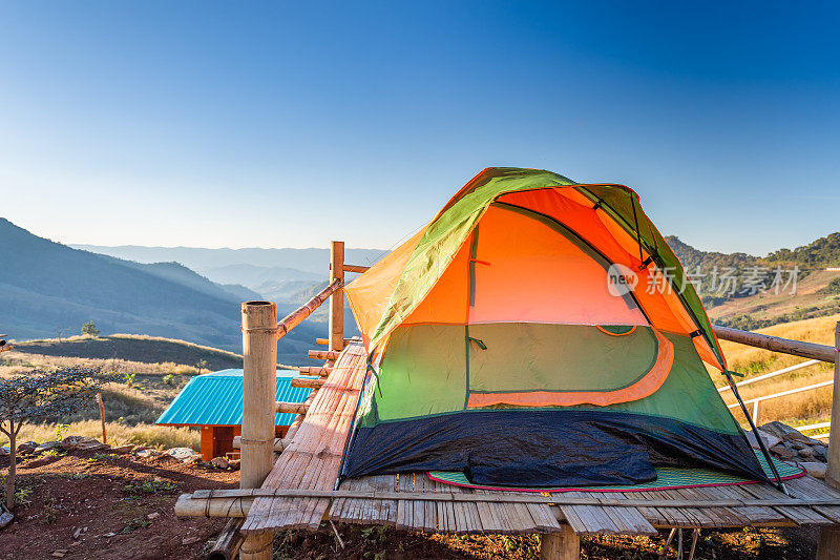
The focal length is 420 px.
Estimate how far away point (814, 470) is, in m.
3.002
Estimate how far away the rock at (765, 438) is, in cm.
420.7
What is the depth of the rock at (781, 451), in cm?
397.9
